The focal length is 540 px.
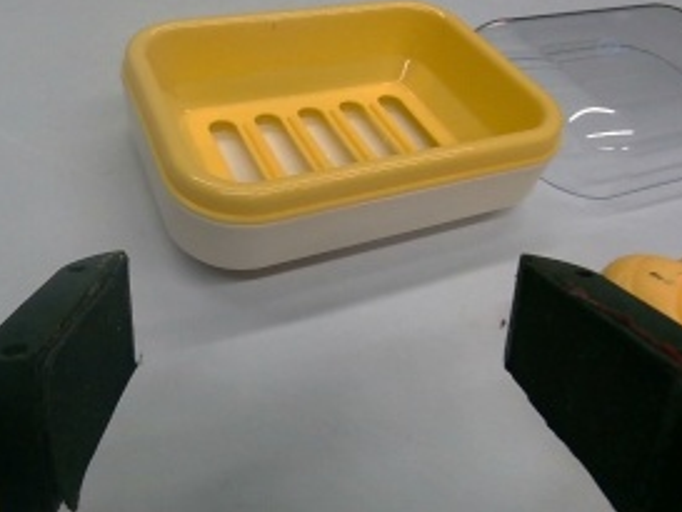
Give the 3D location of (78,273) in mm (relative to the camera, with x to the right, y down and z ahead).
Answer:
(-42, 3, 83)

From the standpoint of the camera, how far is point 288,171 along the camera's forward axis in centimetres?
18.7

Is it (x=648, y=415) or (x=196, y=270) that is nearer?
(x=648, y=415)

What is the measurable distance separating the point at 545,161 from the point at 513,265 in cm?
3.5

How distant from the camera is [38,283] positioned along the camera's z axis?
14.6cm

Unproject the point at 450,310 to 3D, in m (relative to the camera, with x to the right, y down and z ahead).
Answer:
(0.032, 0.017, 0.169)

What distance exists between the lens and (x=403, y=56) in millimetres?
226

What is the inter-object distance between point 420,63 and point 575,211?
0.271 ft

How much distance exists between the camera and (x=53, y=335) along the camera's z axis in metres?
0.07

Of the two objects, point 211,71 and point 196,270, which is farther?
point 211,71

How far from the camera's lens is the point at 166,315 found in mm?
148

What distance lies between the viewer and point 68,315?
0.231 ft

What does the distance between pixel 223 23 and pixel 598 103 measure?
17.8cm

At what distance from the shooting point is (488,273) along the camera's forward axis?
183 millimetres

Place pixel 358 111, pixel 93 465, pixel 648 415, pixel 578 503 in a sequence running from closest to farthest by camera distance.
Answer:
pixel 648 415 < pixel 93 465 < pixel 578 503 < pixel 358 111

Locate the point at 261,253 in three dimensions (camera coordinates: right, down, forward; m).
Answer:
(-0.022, -0.001, 0.149)

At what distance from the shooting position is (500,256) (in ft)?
0.62

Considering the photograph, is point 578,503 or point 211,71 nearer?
point 578,503

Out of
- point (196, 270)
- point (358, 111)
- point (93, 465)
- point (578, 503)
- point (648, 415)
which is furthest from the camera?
point (358, 111)

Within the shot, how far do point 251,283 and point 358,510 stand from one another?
0.07 m

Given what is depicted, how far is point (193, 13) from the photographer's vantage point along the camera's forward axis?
25.8 centimetres

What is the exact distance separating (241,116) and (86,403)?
0.468 feet

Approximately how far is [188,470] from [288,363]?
38 mm
